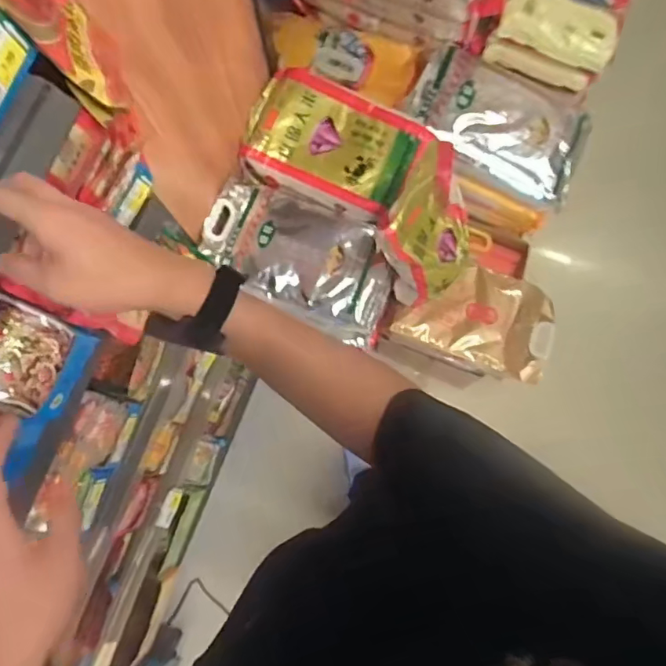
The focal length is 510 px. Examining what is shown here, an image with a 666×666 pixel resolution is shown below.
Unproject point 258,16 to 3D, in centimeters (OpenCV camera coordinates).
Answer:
(-15.0, -64.1, 103.2)

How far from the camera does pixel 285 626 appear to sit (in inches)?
18.73

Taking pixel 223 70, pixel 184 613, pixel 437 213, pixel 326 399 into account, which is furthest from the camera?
pixel 184 613

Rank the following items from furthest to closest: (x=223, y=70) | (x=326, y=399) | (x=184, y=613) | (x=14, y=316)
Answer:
1. (x=184, y=613)
2. (x=223, y=70)
3. (x=14, y=316)
4. (x=326, y=399)

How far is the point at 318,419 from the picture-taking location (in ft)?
1.421

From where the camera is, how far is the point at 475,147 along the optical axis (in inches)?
48.54

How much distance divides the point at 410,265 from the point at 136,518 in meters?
0.783

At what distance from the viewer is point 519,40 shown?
1.239 meters

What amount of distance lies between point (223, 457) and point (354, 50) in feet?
3.796

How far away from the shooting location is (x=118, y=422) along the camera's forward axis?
2.755ft

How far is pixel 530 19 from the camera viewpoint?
121.0cm

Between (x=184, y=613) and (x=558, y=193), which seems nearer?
(x=558, y=193)

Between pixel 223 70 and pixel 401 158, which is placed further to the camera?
pixel 401 158

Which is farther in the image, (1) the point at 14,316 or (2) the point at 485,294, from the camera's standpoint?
(2) the point at 485,294

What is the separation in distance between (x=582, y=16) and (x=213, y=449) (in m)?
1.413

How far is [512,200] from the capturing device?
1.316m

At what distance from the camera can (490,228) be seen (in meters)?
1.460

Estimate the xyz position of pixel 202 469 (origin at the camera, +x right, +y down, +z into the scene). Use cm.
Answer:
(-35.0, 36.8, 137.2)

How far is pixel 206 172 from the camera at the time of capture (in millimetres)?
1094

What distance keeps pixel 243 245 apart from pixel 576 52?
3.044ft

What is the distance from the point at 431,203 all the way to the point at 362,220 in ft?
0.579

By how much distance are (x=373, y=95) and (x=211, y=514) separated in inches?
47.27

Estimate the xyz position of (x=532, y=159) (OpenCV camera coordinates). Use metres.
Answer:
(0.498, -0.433, 1.261)
